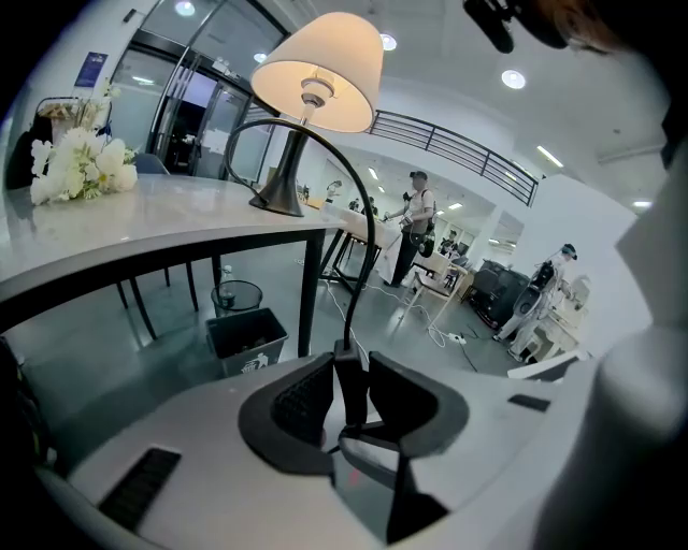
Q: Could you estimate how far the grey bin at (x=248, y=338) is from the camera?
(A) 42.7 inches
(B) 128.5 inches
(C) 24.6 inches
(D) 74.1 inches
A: C
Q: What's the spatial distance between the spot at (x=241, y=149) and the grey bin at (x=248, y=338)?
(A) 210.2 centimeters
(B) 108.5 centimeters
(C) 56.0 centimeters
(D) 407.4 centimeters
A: D
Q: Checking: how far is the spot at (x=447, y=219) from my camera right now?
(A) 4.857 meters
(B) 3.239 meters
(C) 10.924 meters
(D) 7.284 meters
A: A
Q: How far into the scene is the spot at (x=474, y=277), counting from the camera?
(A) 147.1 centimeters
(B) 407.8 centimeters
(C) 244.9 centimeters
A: C
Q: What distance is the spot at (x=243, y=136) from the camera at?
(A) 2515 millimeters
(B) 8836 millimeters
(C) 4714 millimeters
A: A
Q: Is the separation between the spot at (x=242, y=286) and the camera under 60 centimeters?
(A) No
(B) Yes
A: A
